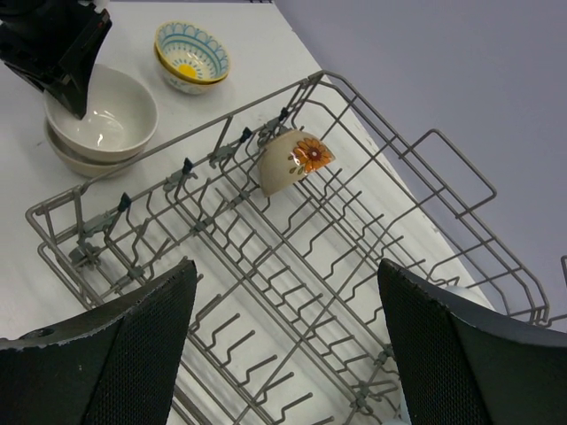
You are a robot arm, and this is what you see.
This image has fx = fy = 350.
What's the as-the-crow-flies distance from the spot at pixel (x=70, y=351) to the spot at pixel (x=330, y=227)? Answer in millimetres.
532 millimetres.

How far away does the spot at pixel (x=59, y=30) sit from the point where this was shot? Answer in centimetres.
33 centimetres.

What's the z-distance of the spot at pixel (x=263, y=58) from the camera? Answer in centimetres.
72 centimetres.

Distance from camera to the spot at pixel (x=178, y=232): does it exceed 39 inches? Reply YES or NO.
NO.

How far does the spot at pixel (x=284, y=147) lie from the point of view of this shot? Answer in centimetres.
45 centimetres.

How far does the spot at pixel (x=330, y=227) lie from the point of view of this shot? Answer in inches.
23 inches.

